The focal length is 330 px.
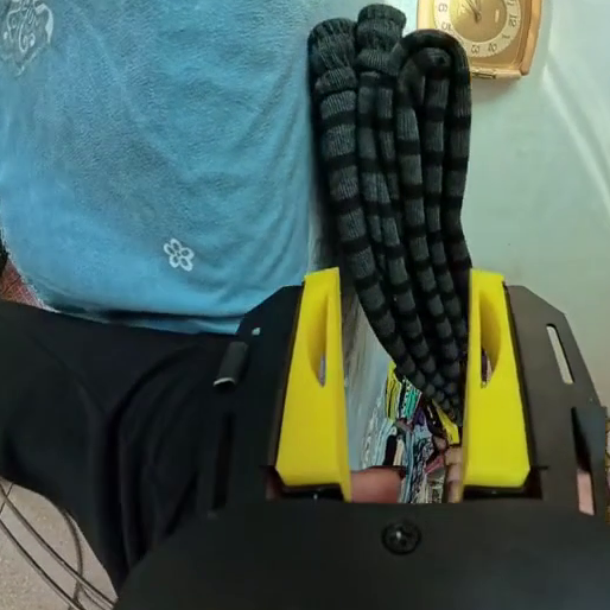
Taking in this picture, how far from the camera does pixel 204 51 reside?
15.9cm

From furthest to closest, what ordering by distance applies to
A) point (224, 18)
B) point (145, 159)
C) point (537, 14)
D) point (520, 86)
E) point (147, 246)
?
point (520, 86)
point (537, 14)
point (147, 246)
point (145, 159)
point (224, 18)

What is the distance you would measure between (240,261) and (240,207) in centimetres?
4.6

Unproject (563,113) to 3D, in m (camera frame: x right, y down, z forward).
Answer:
(0.932, -0.743, 0.869)

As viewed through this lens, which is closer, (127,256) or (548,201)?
(127,256)

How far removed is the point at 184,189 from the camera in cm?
21.6

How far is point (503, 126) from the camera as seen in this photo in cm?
101.2

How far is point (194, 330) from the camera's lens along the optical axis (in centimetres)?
31.3

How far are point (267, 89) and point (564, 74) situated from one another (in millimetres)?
1307

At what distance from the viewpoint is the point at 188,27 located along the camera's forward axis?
5.75 inches

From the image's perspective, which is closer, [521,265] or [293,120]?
[293,120]

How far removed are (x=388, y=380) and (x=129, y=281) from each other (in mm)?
1330

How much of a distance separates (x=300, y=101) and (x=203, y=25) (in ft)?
0.335

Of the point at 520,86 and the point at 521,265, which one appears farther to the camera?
the point at 521,265

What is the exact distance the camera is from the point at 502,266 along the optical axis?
1.396 m

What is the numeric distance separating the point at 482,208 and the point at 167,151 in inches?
55.50

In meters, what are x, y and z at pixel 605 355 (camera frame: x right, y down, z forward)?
(1.812, 0.350, 1.473)

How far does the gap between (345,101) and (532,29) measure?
3.781 ft

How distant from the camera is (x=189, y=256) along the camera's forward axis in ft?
0.842

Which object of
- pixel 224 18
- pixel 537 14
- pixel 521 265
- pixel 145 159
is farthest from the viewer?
pixel 521 265

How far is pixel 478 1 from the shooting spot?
2.334ft

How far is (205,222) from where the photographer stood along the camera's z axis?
23.7cm

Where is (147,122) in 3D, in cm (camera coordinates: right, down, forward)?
(-10.3, -10.7, 18.1)
